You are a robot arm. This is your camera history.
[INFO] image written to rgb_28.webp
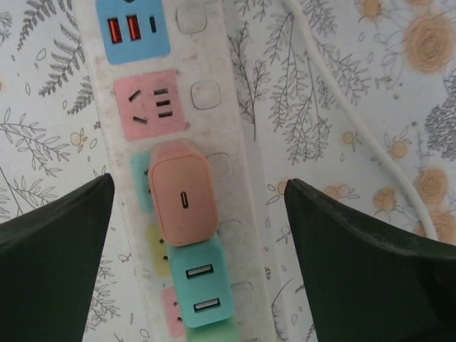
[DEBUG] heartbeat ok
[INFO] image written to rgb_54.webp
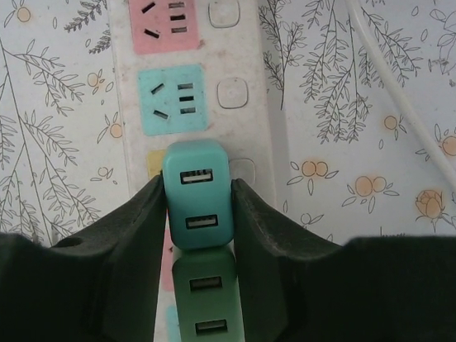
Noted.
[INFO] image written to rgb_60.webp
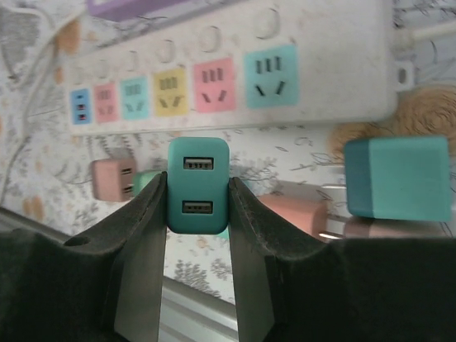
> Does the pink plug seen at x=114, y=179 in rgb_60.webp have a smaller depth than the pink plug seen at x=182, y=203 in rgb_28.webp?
No.
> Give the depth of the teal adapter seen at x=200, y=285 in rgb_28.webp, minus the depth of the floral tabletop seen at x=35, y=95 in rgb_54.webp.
-4.8 centimeters.
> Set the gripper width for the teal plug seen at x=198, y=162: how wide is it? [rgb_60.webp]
2.5 centimeters.
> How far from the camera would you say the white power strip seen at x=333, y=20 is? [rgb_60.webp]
16.5 centimeters.
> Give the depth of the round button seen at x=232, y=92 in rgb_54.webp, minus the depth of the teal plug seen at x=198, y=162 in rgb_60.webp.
3.5 centimeters.
